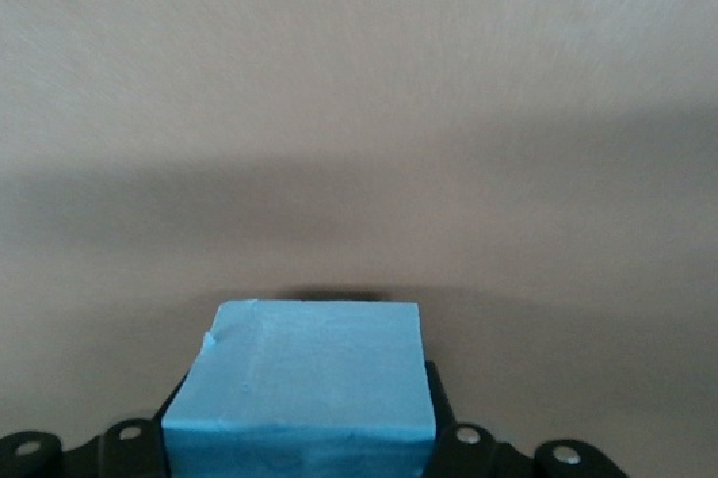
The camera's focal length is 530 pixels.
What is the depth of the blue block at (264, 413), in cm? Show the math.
True span ≈ 6.1 cm
Edges: (165, 413), (432, 413)
Span in the image = 432 - 165 = 267 px
Distance = focal length * true span / span in the image = 530 * 6.1 / 267 = 12.1 cm
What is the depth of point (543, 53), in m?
0.158
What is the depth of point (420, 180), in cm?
16.8
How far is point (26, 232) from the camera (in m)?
0.177
